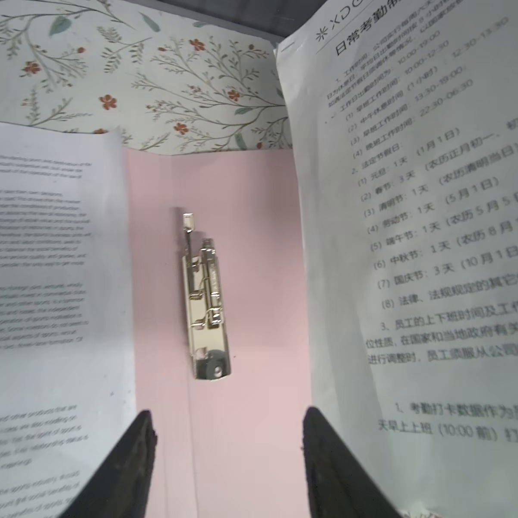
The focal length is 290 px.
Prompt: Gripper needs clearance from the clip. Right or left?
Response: right

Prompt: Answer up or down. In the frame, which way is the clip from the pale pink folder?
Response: up

